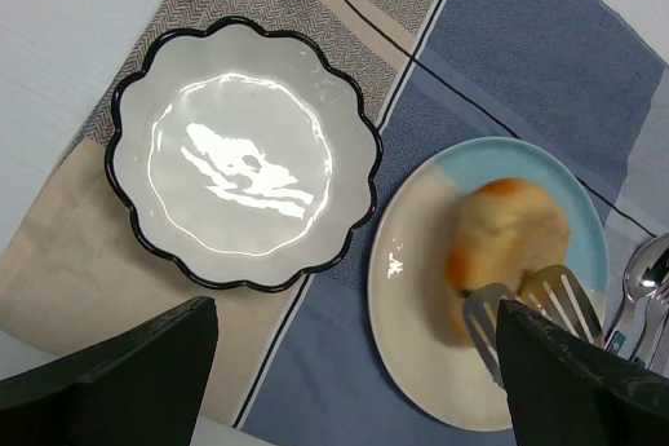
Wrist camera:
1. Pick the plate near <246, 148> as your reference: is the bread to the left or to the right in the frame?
Right
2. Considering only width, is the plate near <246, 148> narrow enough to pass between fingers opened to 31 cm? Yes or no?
Yes
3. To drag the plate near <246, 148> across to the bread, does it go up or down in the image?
Down
